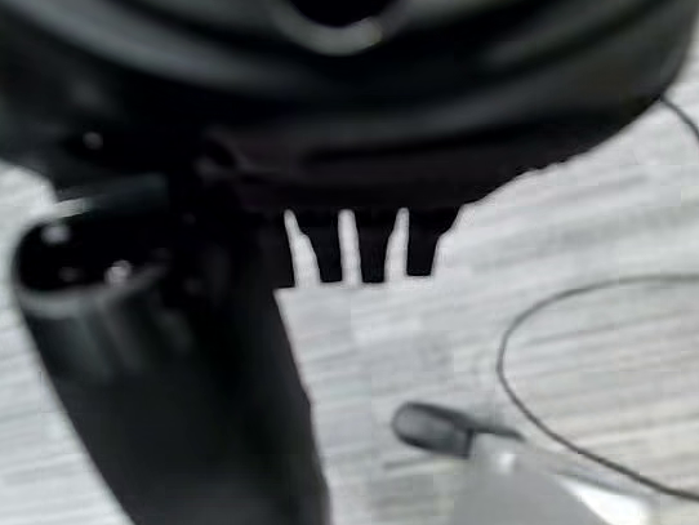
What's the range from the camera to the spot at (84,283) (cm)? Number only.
8.1
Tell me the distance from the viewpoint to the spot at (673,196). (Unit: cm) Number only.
60.1
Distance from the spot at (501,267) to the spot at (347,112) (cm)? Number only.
63.2
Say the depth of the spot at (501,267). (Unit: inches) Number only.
24.8
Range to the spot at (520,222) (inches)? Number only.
25.0
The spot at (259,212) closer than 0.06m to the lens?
No.
